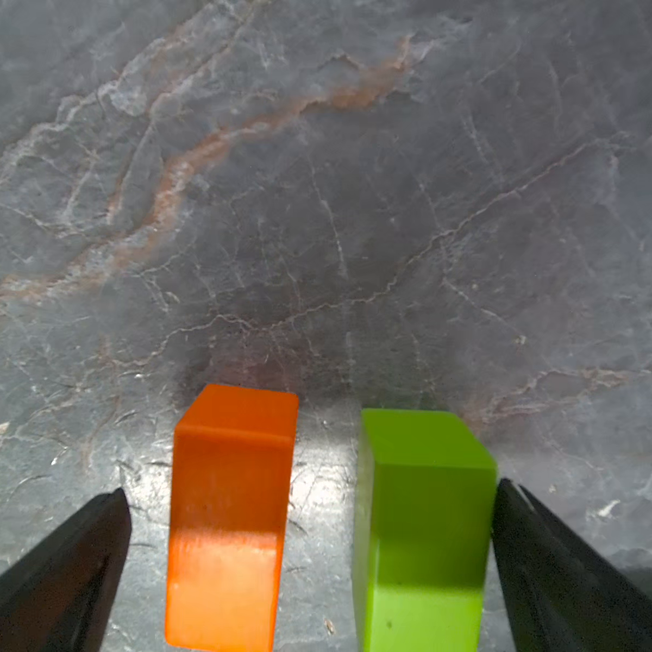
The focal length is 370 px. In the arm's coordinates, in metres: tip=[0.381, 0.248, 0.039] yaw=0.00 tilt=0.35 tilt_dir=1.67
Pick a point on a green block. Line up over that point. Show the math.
Green block: pixel (423, 508)
Spot straight below the gripper: (317, 469)
Offset right in the picture ~ 0.024 m
Offset up in the picture ~ 0.010 m, after correcting for the viewing angle (in raw pixels, the point is below the landing spot)
Picture right, in the arm's axes = (cos(yaw), sin(yaw)) = (cos(0.00), sin(0.00)) = (1.000, 0.000)
Picture up, in the arm's axes = (-sin(yaw), cos(yaw)) = (0.000, 1.000)
Move = offset right * picture right + offset up * picture up = 0.024 * (1.000, 0.000) + 0.010 * (0.000, 1.000) = (0.024, 0.010) m
Goal = tip + move = (0.381, 0.248) + (0.024, 0.010) = (0.405, 0.258) m
Length of the move = sqrt(0.024**2 + 0.010**2) = 0.026 m
Lined up already (within 0.02 m)? 0.026 >= 0.02, so no
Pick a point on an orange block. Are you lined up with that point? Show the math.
Orange block: pixel (231, 497)
Spot straight below the gripper: (317, 469)
Offset right in the picture ~ -0.022 m
Offset up in the picture ~ 0.009 m, after correcting for the viewing angle (in raw pixels, the point is below the landing spot)
Picture right, in the arm's axes = (cos(yaw), sin(yaw)) = (cos(0.00), sin(0.00)) = (1.000, 0.000)
Picture up, in the arm's axes = (-sin(yaw), cos(yaw)) = (0.000, 1.000)
Move = offset right * picture right + offset up * picture up = -0.022 * (1.000, 0.000) + 0.009 * (0.000, 1.000) = (-0.022, 0.009) m
Goal = tip + move = (0.381, 0.248) + (-0.022, 0.009) = (0.359, 0.257) m
Length of the move = sqrt((-0.022)**2 + 0.009**2) = 0.024 m
Lined up (within 0.02 m)? 0.024 >= 0.02, so no
